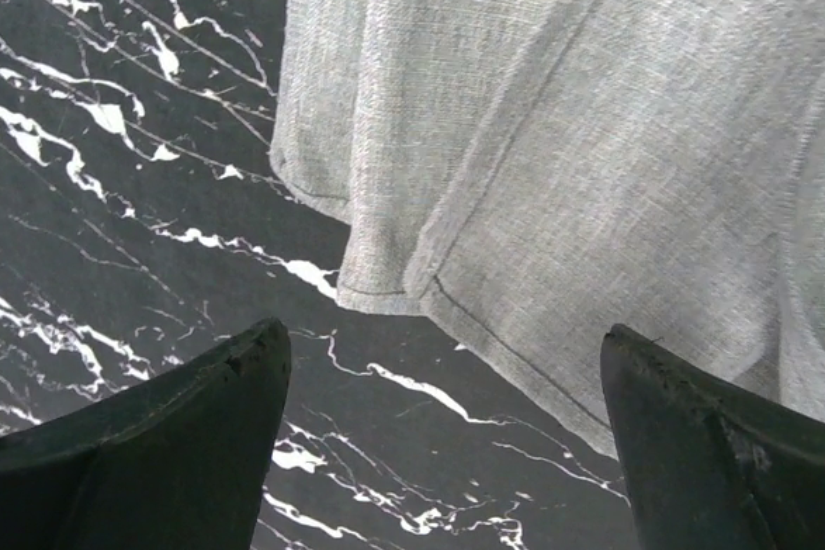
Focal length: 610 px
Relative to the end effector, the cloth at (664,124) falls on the right.
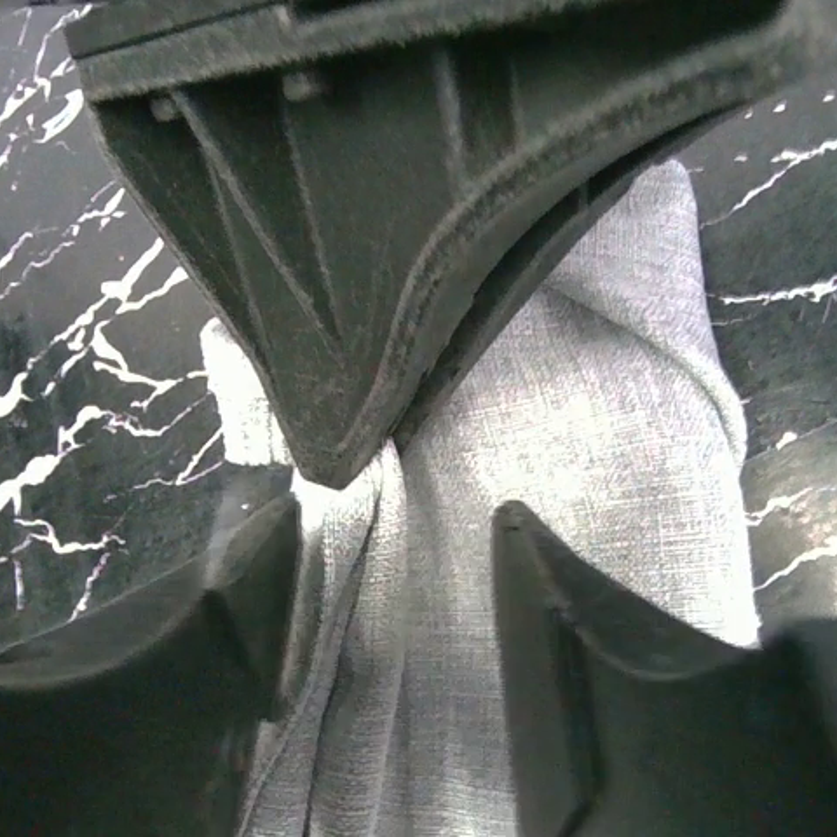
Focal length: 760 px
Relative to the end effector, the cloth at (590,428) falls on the right.
